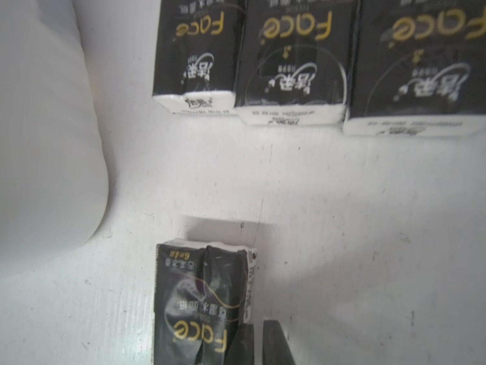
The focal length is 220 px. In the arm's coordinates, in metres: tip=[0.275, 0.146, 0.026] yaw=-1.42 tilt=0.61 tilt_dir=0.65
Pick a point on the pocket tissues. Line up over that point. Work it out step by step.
Pocket tissues: pixel (202, 315)
Spot straight below the gripper: (257, 312)
Offset right in the picture ≈ -0.015 m
Offset up in the picture ≈ 0.008 m
Picture right, in the arm's axes = (cos(yaw), sin(yaw)) = (cos(-1.42), sin(-1.42)) = (0.150, -0.989)
Picture up, in the arm's axes = (-sin(yaw), cos(yaw)) = (0.989, 0.150)
Move = offset right · picture right + offset up · picture up = -0.015 · (0.150, -0.989) + 0.008 · (0.989, 0.150) = (0.006, 0.016) m
New position = tip + move = (0.275, 0.146) + (0.006, 0.016) = (0.281, 0.162) m
Distance to move = √(0.006² + 0.016²) = 0.017 m
Lined up already (within 0.02 m)? 0.017 < 0.02, so yes
